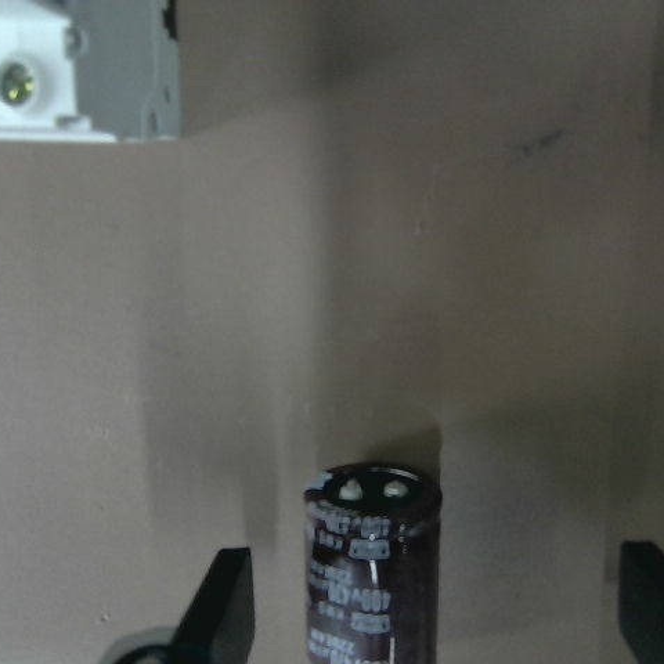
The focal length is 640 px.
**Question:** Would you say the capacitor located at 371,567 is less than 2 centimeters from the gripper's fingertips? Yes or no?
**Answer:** no

